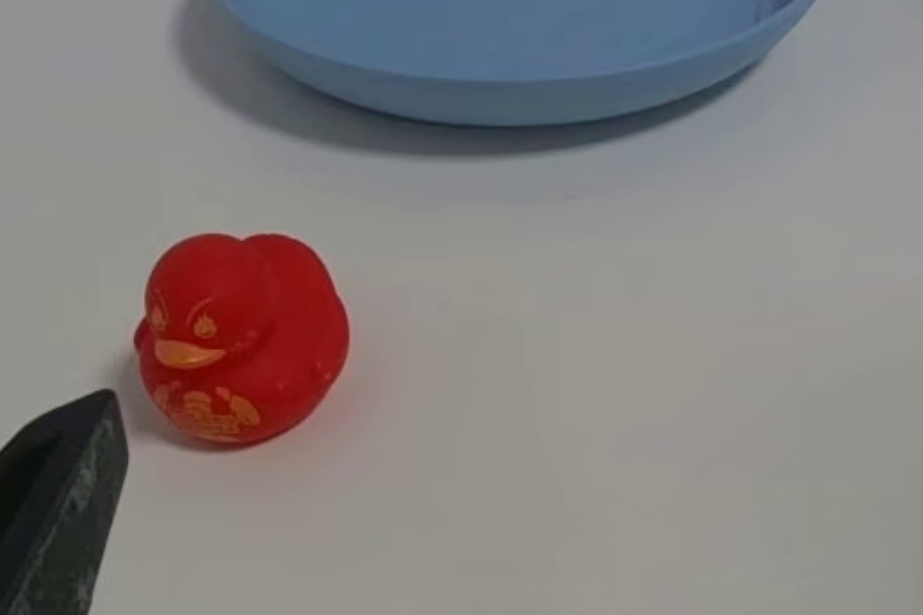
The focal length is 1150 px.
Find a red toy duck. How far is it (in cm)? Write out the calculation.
Location: (241, 339)
Edges: (134, 340), (348, 340)
Size in the image = 348 - 134 = 214 px
Real size ~ 4.4 cm
Distance = focal length * real size / size in the image = 1150 * 4.4 / 214 = 23.6 cm
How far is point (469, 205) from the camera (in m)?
0.31
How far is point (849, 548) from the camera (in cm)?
22.1
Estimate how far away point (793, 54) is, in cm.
35.7
